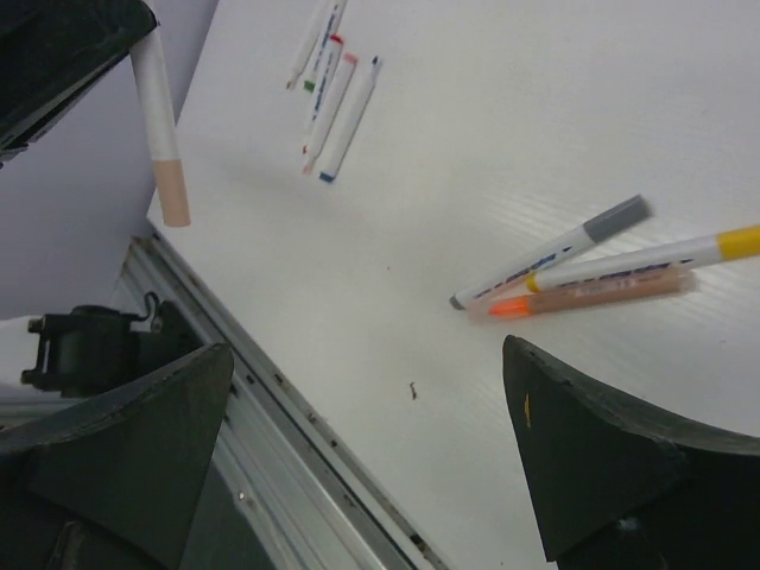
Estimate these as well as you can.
Question: From end to end, how long is the white pen barrel at column 149, row 64?
Answer: 3.1 in

Question: Give me the width of the white pen barrel at column 149, row 64, please.
Answer: 0.5 in

